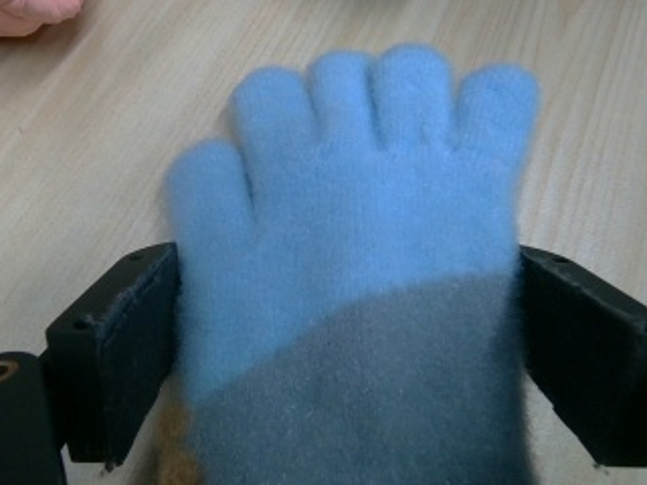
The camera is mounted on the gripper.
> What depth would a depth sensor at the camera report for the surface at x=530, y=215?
12.5 centimeters
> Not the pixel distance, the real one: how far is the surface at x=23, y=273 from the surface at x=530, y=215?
13.3 centimeters
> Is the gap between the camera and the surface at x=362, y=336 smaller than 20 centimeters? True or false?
true
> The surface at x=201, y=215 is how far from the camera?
9.3 centimeters
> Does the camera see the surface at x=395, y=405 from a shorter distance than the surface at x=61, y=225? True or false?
true
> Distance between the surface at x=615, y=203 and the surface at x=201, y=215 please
11.7 centimeters
